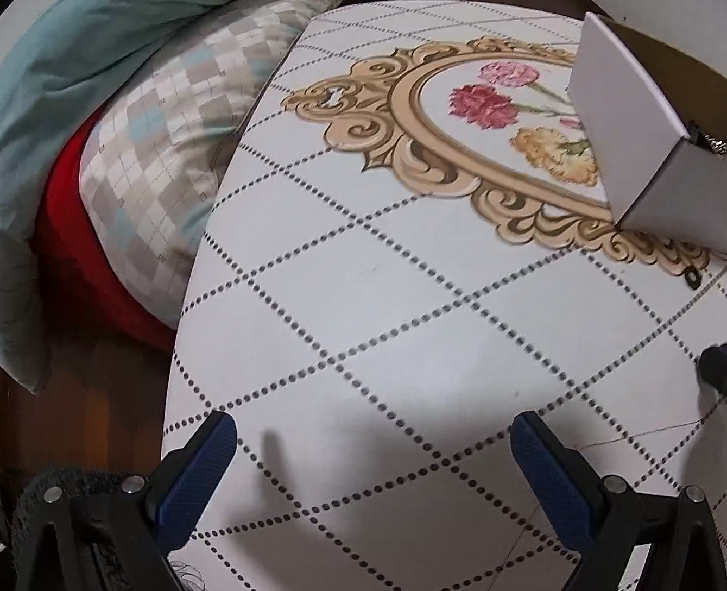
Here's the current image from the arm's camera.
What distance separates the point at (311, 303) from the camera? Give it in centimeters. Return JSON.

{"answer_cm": 14.8}

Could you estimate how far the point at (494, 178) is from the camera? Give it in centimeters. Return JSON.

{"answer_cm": 15.5}

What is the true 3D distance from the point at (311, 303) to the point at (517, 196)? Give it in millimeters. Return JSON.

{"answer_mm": 114}

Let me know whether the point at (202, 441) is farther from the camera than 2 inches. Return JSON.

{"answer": true}

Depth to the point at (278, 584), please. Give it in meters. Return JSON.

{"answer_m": 0.105}

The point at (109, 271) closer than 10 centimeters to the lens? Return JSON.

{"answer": false}

